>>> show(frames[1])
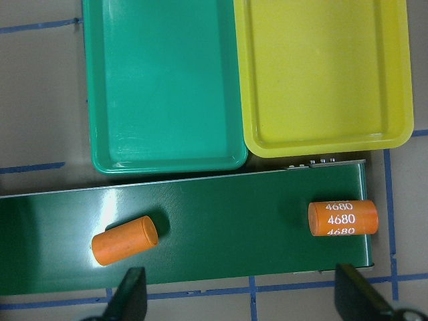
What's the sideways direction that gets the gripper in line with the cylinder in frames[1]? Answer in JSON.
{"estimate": "right"}
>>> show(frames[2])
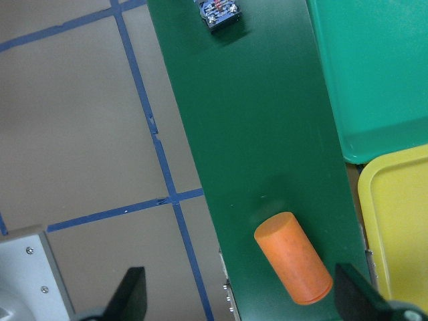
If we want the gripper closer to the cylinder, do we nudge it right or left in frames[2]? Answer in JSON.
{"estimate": "right"}
